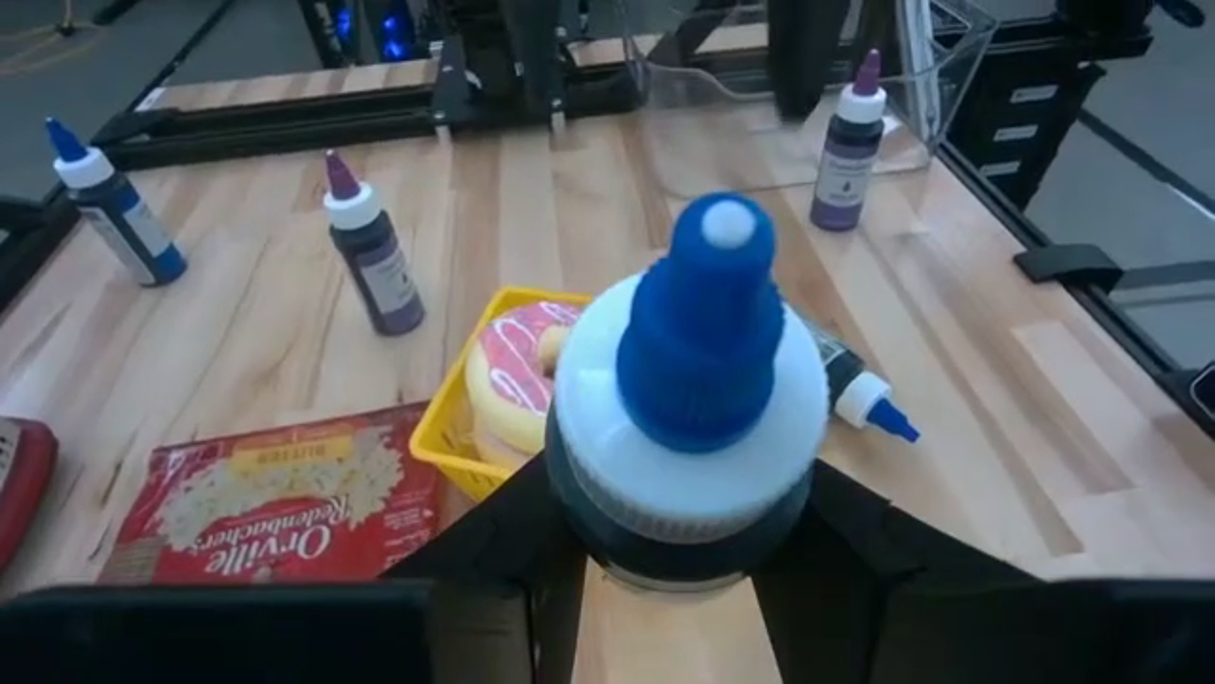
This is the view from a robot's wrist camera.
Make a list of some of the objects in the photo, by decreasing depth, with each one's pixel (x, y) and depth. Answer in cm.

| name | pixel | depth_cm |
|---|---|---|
| clear plastic bin | [710, 124] | 45.0 |
| purple capped bottle | [853, 139] | 40.2 |
| purple capped bottle | [365, 236] | 34.8 |
| red popcorn packet | [338, 498] | 30.5 |
| yellow plastic basket | [441, 437] | 28.1 |
| pink frosted donut | [509, 367] | 27.4 |

